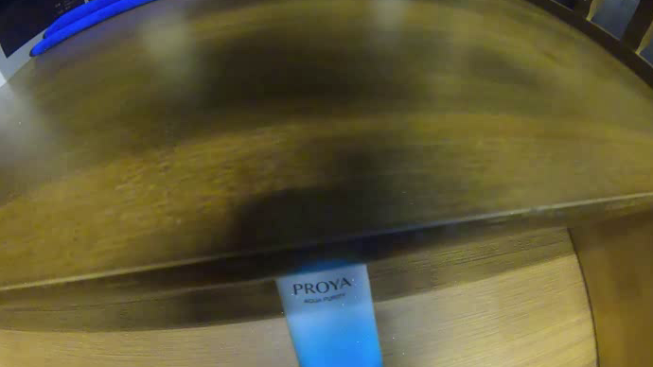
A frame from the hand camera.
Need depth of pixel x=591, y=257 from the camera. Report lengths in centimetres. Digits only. 13.9
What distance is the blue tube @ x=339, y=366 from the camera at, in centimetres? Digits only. 9.9
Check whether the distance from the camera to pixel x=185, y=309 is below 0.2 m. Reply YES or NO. YES
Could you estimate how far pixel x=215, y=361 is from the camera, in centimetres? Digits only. 12.5
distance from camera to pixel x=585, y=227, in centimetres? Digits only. 14.7
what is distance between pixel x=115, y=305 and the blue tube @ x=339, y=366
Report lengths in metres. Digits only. 0.141
